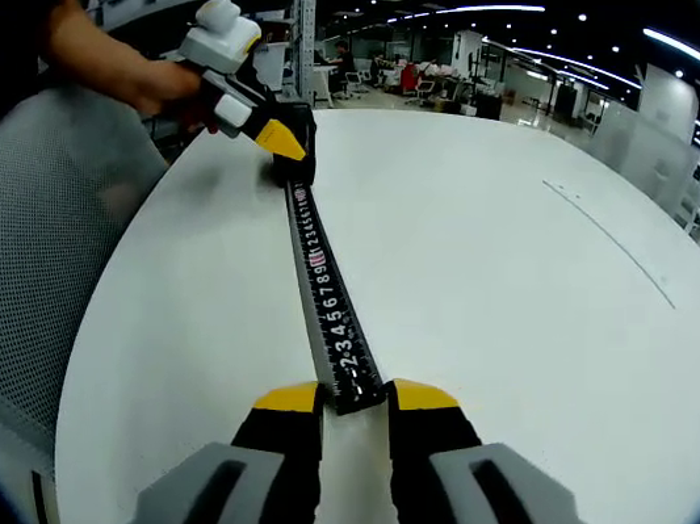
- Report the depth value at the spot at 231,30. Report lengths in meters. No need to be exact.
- 0.18 m.
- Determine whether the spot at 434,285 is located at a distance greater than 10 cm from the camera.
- Yes.
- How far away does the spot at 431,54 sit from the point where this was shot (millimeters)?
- 4601 mm.
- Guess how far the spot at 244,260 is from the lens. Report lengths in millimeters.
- 203 mm.
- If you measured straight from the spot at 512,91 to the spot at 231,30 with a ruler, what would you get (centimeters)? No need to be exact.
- 641 cm.
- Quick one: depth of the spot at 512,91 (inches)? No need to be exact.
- 170 in.
